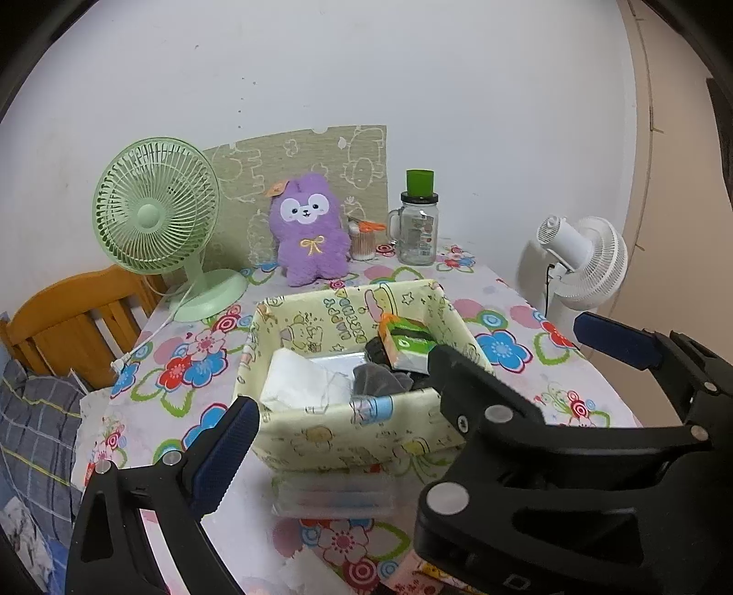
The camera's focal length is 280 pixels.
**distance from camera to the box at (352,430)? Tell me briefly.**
Around 7.2 inches.

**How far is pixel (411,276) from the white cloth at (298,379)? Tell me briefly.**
My estimate is 13.0 inches.

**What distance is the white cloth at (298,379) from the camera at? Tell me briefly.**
Somewhere near 9.4 inches.

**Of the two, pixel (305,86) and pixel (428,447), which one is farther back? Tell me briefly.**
Farther: pixel (305,86)

